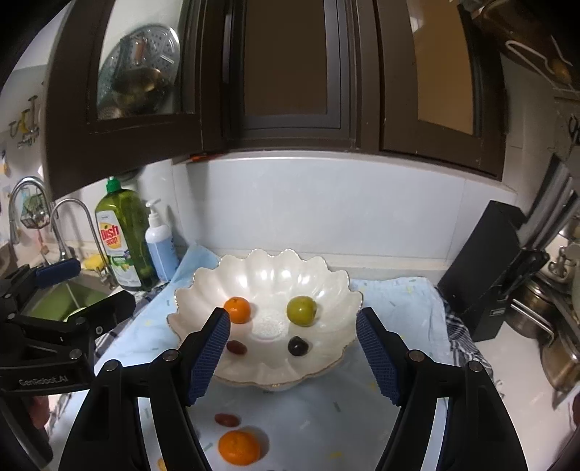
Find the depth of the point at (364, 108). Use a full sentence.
The camera is separated from the point at (364, 108) by 14.0 inches.

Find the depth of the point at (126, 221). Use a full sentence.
The camera is separated from the point at (126, 221) by 13.5 inches.

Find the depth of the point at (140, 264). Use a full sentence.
The camera is separated from the point at (140, 264) by 15.5 inches.

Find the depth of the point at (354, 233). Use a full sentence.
The camera is separated from the point at (354, 233) by 16.3 inches.

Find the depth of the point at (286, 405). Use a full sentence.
The camera is separated from the point at (286, 405) by 8.9 inches.

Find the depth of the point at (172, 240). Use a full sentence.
The camera is separated from the point at (172, 240) by 16.7 inches.

